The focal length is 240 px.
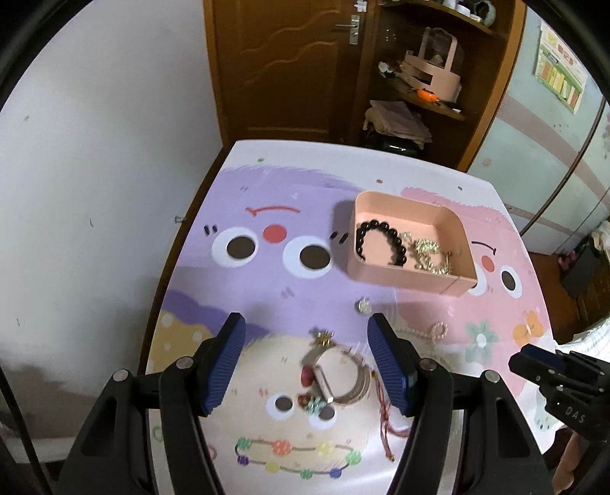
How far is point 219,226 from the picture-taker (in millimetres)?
332

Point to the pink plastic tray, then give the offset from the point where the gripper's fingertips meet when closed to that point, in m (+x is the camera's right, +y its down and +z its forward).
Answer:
(410,280), offset (0.132, -0.008, 0.137)

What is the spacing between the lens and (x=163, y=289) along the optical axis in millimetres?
920

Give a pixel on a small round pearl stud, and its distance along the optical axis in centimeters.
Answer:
[363,305], 27.1 centimeters

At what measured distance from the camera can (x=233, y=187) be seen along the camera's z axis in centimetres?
37.9

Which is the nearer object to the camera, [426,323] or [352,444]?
[352,444]

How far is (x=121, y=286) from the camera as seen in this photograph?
651 millimetres

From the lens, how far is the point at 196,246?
31.1cm

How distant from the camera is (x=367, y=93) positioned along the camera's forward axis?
1085 mm

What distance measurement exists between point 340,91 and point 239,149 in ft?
3.49

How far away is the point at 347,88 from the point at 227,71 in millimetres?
711

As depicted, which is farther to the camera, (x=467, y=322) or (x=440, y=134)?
(x=440, y=134)

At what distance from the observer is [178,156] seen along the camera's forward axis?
3.081 feet

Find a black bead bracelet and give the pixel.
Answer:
(379, 244)

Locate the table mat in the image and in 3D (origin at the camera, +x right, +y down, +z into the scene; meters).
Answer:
(236, 301), at (-0.079, 0.052, 0.271)

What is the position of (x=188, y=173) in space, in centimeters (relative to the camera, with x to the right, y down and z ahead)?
(-60.4, -44.4, 107.0)

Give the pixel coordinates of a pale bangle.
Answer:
(341, 375)

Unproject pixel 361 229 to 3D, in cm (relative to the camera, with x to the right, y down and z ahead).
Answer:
(8.2, -4.1, 32.3)

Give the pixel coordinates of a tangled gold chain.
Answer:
(431, 259)

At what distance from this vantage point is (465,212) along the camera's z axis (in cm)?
38.4

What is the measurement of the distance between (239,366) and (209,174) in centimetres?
135.4

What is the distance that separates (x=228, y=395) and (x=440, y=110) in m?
1.01

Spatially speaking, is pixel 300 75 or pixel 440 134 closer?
pixel 440 134
